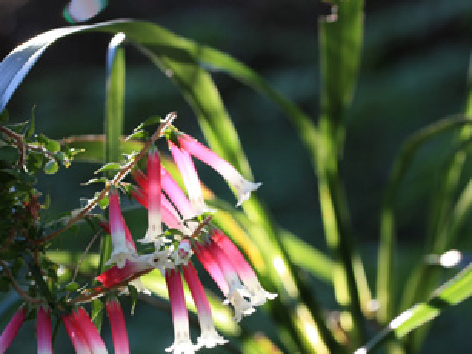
- Compute the depth of the twig at (x=113, y=182) in camera coordinates. [millimeters] Roughly is fine.
- 261 mm
- Report the longest visible dimension of the pink and white tubular flower at (x=154, y=202). [millimeters] Roughly is fine.
- 23 mm
